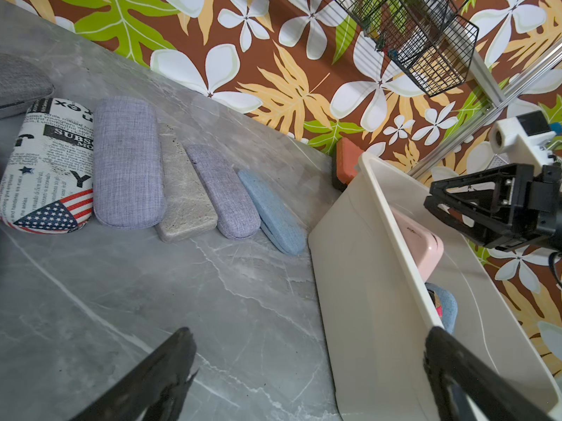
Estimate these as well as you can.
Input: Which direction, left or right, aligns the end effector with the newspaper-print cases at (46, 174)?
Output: left
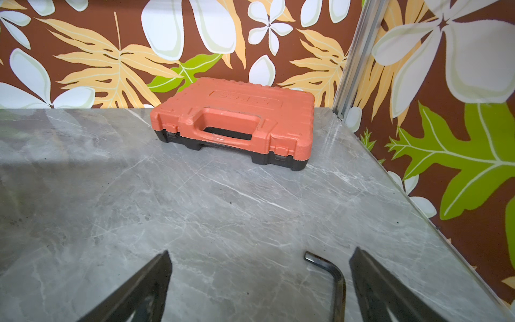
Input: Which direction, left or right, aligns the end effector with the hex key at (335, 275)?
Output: right
